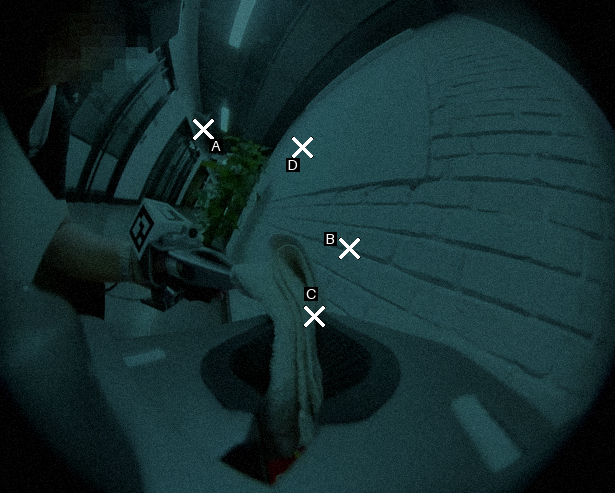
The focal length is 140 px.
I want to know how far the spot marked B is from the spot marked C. 11 in.
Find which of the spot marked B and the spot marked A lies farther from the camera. The spot marked A.
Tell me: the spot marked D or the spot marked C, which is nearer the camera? The spot marked C.
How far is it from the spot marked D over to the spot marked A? 184 in.
